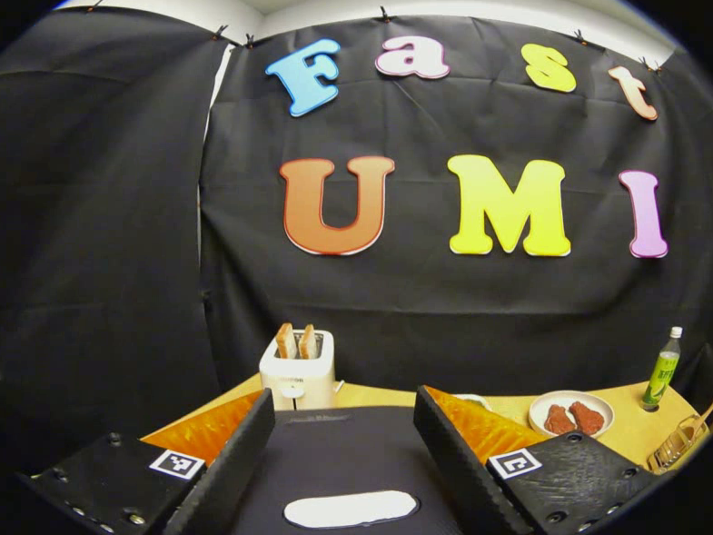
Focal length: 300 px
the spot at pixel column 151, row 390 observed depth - 60.4 cm
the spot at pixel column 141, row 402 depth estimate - 56.8 cm
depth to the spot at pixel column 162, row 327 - 65.7 cm
